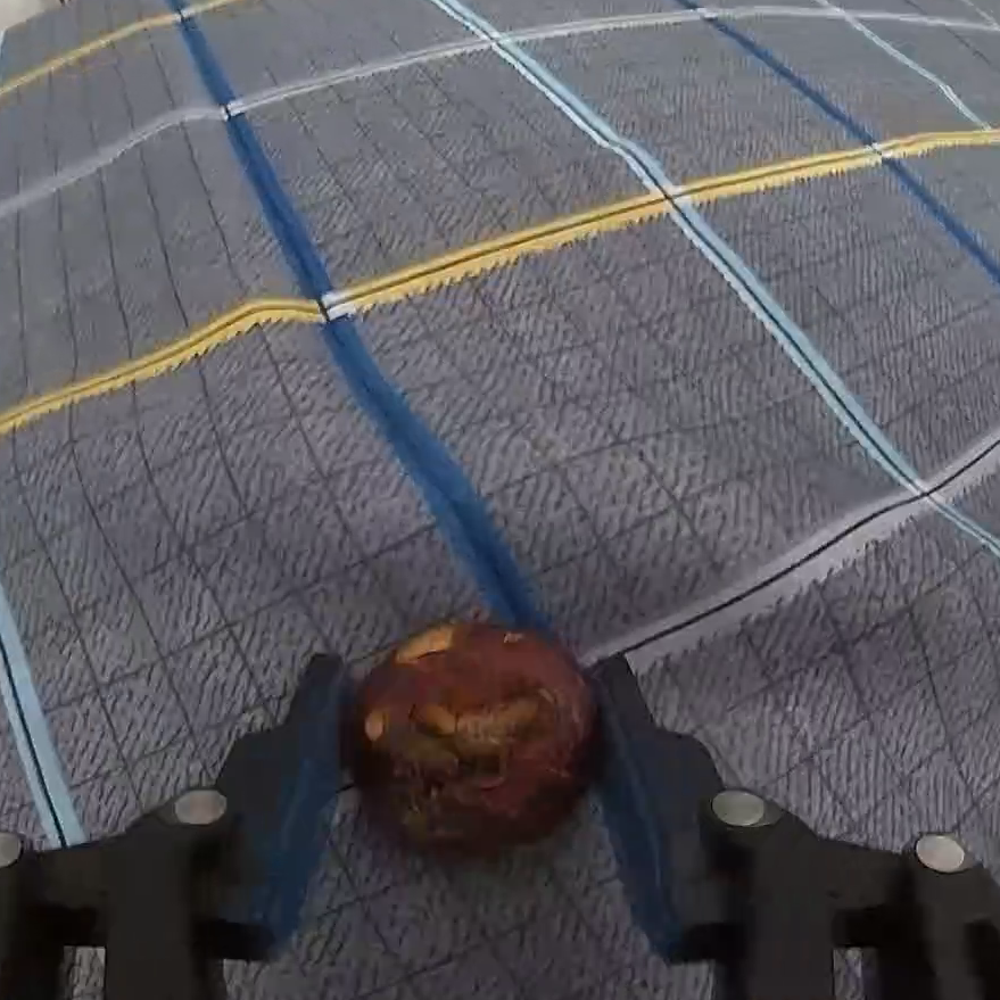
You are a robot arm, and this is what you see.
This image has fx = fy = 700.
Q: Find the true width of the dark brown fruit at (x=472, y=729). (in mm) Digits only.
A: 38
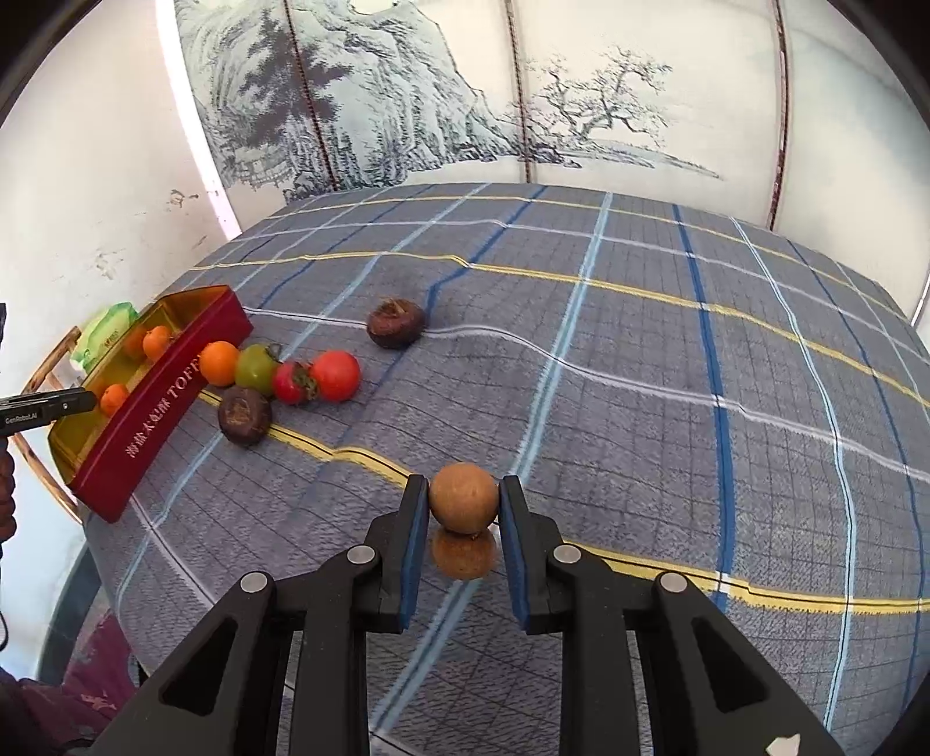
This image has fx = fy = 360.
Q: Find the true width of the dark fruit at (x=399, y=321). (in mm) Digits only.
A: 38
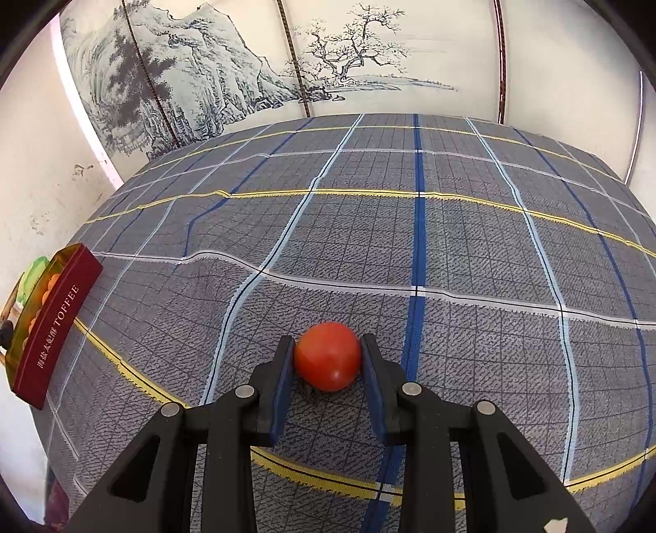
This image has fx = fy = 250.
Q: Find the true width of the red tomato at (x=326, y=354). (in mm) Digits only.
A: 30
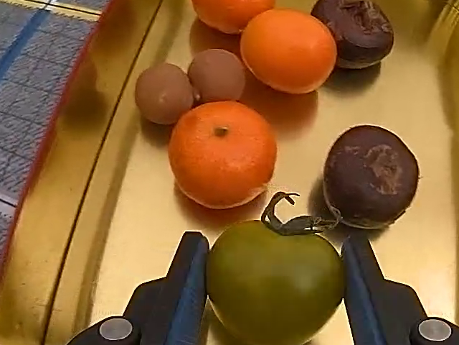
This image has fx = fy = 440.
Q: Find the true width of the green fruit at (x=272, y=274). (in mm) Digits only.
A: 37
